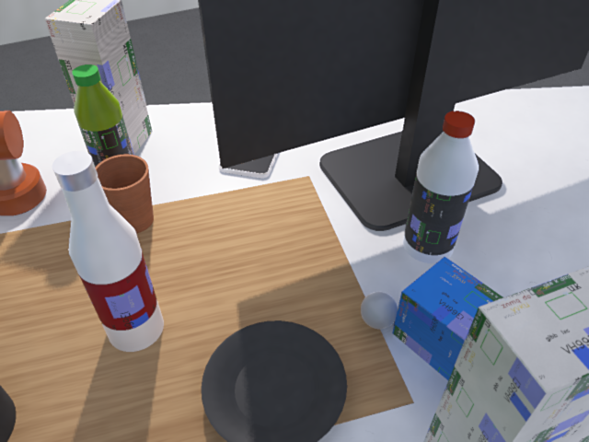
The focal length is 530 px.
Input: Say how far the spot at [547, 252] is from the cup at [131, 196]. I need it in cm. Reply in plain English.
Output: The estimated distance from the cup at [131, 196] to the spot at [547, 252] is 51.1 cm.
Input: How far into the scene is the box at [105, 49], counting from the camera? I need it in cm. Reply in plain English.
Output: The camera sees the box at [105, 49] at a depth of 67.6 cm.
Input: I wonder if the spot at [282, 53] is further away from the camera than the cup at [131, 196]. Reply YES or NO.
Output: NO
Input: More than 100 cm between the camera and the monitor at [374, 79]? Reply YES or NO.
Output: NO
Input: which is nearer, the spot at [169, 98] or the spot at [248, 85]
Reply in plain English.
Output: Looking at the spot at [169, 98] and the spot at [248, 85], the camera sits closer to the spot at [248, 85].
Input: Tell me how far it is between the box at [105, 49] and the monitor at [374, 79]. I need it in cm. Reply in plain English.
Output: The distance of the box at [105, 49] from the monitor at [374, 79] is about 34.3 cm.
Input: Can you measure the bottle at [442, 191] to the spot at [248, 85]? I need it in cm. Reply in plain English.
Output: The distance of the bottle at [442, 191] from the spot at [248, 85] is about 23.2 cm.
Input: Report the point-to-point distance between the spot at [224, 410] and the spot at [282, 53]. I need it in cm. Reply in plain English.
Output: The Euclidean distance from the spot at [224, 410] to the spot at [282, 53] measures 35.5 cm.
